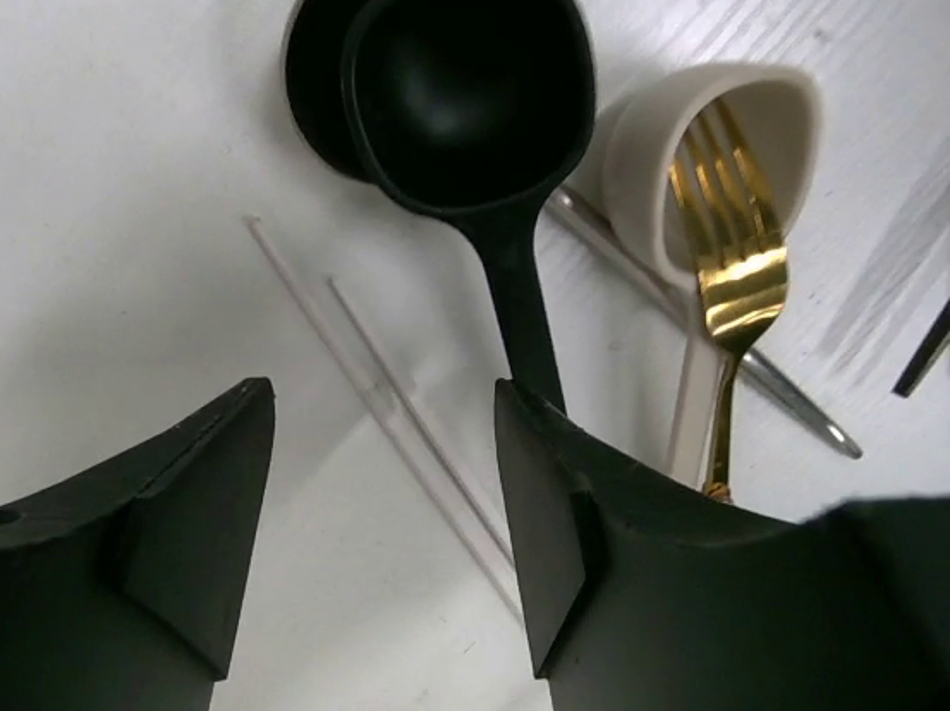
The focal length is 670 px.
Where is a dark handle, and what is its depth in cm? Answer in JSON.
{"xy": [509, 263], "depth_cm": 13.8}
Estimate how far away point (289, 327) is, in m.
0.161
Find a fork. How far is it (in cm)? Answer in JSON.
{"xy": [722, 191], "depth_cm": 14.5}
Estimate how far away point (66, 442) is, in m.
0.161
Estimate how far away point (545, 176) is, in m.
0.127
